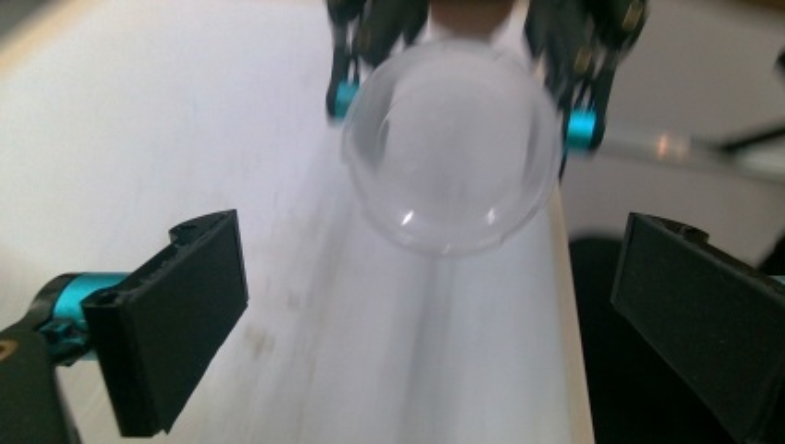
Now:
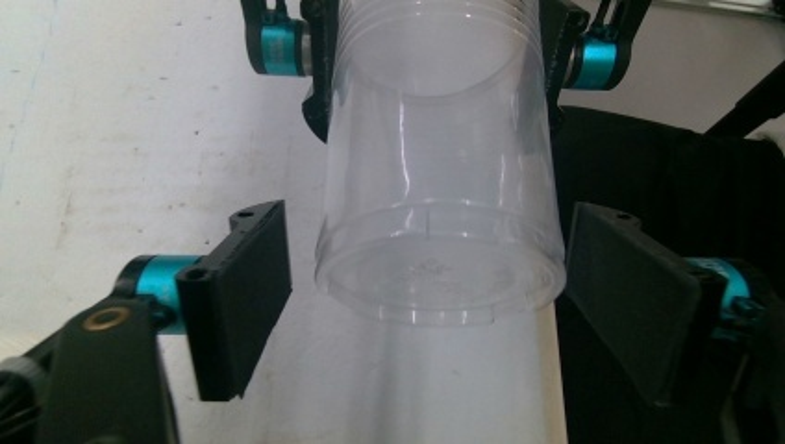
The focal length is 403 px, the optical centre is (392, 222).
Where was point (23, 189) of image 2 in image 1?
[135, 241]
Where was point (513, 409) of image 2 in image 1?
out of view
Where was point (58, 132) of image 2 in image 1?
[173, 203]
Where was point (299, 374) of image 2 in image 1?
[328, 426]
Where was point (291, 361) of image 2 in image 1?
[323, 412]
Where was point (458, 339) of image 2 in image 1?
[487, 412]
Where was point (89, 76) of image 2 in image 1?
[206, 168]
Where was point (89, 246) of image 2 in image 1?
hidden
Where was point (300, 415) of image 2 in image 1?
out of view
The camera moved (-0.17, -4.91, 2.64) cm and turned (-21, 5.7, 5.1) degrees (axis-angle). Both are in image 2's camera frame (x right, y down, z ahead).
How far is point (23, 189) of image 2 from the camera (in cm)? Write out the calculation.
Match in image 1: (135, 241)
Lens distortion: small
With the camera's turn undone = (135, 241) rotated by (21, -5.7, -5.1) degrees = (58, 113)
Shift in y = 113 - 189 = -76 px
Pixels from centre = 113 - 222 = -109 px
Depth = (focal length * move down - pixels from centre * move ahead) / shift = (403 * (-4.91) - (-109) * 2.64) / (-76) = (-1978.73 - (-287.76)) / (-76) = -1690.97 / (-76) = 22.2 cm
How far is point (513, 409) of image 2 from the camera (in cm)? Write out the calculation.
Match in image 1: out of view, so can't triangulate
Depth by eye ≈ 20.8 cm
